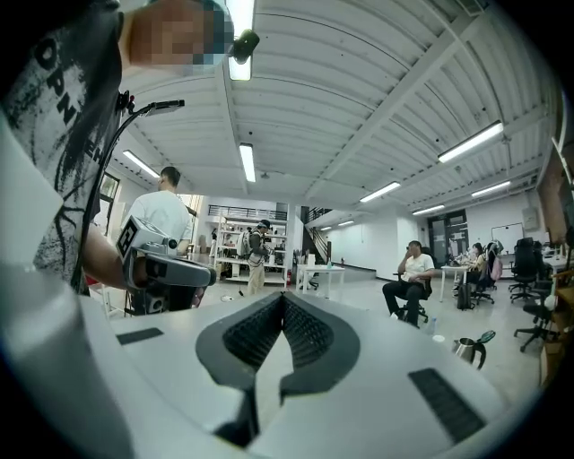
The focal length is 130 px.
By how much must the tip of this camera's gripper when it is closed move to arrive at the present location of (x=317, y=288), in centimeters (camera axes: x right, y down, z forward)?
(92.5, 171.1, 349.5)

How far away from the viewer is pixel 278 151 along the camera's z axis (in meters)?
2.43

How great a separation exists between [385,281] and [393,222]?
219.6 cm

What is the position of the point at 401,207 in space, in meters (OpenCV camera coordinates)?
(4.378, -0.715, 4.186)

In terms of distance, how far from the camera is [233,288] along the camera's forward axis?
3.12 m

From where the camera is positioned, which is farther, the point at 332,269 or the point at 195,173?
the point at 195,173

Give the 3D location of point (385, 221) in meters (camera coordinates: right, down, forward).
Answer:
(3.808, -0.172, 4.501)

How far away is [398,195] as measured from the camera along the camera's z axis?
355.2 cm

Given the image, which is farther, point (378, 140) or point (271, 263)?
point (271, 263)

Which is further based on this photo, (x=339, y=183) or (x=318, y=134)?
(x=339, y=183)

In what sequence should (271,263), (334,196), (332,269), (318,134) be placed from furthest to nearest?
(334,196)
(271,263)
(332,269)
(318,134)

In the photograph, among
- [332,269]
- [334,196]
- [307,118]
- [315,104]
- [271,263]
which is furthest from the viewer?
[334,196]

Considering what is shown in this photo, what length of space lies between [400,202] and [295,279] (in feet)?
14.92

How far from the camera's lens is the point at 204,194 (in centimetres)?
398.7

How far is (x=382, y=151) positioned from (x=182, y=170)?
4.71 metres

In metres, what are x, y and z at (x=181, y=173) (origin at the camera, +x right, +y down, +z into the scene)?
(-2.948, -1.502, 3.137)

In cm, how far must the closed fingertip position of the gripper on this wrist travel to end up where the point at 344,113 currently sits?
223.7

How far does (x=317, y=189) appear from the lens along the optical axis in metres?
3.54

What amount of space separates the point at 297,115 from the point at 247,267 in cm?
413.4

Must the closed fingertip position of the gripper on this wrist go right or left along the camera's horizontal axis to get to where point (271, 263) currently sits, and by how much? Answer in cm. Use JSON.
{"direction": "left", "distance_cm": 39.6}

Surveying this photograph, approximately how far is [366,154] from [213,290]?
4.33 meters

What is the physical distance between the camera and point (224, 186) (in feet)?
13.32

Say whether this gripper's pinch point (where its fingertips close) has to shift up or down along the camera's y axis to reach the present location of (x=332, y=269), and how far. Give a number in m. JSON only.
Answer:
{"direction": "down", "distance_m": 0.761}

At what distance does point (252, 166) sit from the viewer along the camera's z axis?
2.32 meters

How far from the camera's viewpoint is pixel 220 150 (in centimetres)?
235.6

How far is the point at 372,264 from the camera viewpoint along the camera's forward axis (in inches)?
194.53

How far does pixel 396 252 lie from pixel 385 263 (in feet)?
2.14
